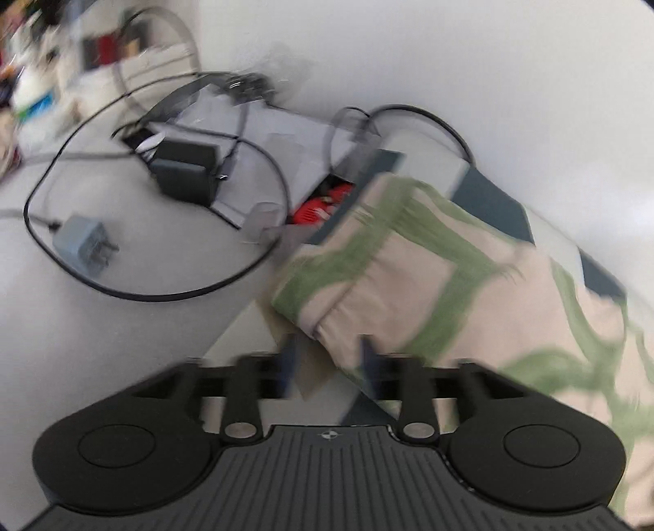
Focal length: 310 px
- the tabletop at (123, 327) z-depth: 14.7 centimeters.
- point (234, 210) camera range: 24.0 centimeters.
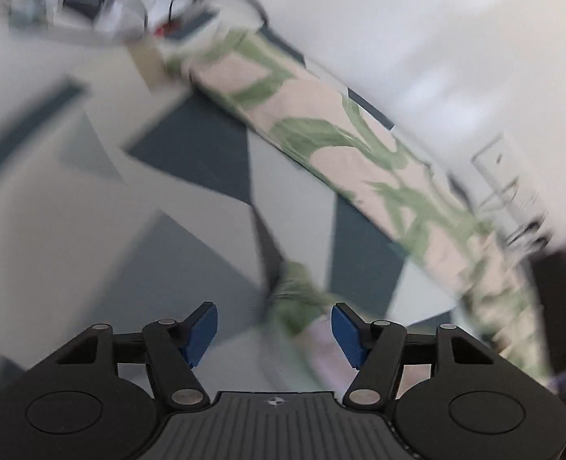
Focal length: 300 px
- the garment at (354, 147) z-depth: 36.7 centimeters.
- point (247, 221) camera range: 22.6 centimeters.
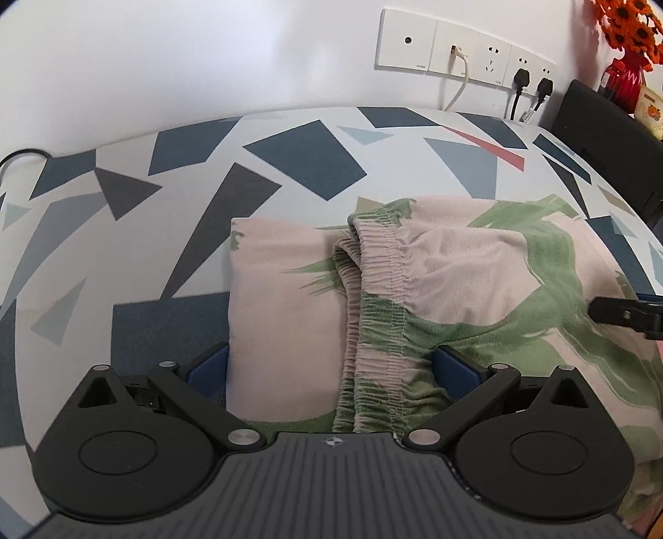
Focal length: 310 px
- point (154, 99) z-depth: 29.6 centimeters.
- point (208, 255) camera range: 20.0 centimeters.
